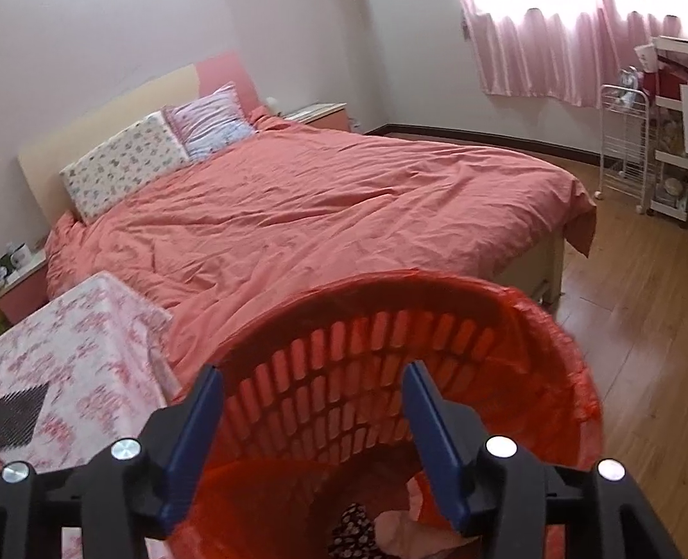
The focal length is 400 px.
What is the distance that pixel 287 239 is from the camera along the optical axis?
987 mm

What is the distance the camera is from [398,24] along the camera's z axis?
7.998 feet

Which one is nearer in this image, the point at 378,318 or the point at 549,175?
the point at 378,318

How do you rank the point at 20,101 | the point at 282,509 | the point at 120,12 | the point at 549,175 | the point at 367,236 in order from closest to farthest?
the point at 282,509 < the point at 367,236 < the point at 549,175 < the point at 20,101 < the point at 120,12

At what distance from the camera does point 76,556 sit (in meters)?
0.152

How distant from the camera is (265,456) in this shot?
319mm

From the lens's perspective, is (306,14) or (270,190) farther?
(306,14)

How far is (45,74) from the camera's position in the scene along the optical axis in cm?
152.8

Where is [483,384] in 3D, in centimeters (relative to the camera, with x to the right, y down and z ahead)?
(11.9, 8.9, 31.3)

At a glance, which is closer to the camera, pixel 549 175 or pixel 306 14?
pixel 549 175

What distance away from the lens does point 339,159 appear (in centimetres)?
140.0

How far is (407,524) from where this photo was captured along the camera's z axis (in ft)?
1.173

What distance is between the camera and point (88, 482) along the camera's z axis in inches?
2.31

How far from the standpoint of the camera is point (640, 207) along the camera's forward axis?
4.741ft

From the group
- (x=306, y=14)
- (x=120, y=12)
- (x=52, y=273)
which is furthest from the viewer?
(x=306, y=14)

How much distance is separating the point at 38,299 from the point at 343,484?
6.552 feet

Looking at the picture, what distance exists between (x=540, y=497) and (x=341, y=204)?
1060 mm

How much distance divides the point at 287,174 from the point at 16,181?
66.22 inches

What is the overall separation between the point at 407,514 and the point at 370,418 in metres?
0.119

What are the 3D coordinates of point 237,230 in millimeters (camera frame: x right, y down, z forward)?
(-313, -145, 1134)

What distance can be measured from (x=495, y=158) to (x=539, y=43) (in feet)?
4.491

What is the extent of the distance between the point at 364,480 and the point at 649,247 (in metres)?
1.563

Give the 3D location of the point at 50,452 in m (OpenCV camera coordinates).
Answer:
(-0.229, 0.139, 0.225)
